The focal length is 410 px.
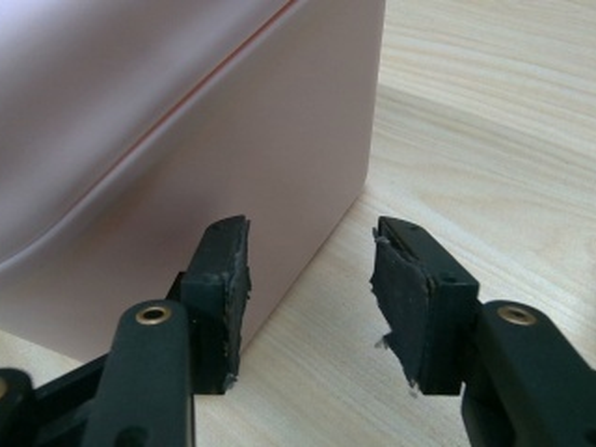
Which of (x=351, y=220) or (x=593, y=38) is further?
(x=593, y=38)

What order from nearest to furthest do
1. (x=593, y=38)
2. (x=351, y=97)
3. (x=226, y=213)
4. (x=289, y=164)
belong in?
(x=226, y=213) < (x=289, y=164) < (x=351, y=97) < (x=593, y=38)

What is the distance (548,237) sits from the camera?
19.3cm

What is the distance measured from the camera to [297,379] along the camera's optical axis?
16.8 centimetres

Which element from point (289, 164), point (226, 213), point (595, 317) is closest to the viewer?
point (226, 213)

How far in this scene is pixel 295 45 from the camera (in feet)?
0.296

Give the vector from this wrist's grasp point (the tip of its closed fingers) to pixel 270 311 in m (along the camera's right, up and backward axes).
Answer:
(-0.015, -0.033, -0.066)

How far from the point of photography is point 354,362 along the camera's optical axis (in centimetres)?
17.0

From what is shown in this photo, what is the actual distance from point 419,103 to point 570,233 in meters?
0.108

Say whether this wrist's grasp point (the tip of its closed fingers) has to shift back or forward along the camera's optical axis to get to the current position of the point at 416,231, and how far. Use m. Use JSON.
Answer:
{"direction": "back", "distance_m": 0.018}

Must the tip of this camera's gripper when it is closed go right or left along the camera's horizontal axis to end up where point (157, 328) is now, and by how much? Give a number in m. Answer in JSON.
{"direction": "left", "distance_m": 0.026}

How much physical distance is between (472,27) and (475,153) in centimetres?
11.6

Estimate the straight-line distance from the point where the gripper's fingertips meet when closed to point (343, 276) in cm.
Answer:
8.3

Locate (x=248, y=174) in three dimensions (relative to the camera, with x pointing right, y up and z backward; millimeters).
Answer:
(-12, 12, -98)

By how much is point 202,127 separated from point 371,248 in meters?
0.136

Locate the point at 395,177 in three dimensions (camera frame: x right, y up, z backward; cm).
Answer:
(5.2, 2.4, -21.9)

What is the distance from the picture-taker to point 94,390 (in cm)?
6.4

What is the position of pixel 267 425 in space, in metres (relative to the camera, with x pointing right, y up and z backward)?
(-0.012, -0.080, -0.160)

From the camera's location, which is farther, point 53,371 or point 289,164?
point 53,371

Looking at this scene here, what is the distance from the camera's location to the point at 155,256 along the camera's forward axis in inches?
3.31

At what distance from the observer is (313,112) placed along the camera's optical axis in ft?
0.393

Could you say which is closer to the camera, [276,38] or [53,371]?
[276,38]

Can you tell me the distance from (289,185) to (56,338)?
0.079m

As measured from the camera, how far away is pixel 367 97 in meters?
0.165

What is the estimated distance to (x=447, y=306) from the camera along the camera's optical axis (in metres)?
0.073

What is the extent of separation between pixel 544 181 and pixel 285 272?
14.1cm

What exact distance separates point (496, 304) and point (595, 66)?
0.826 ft
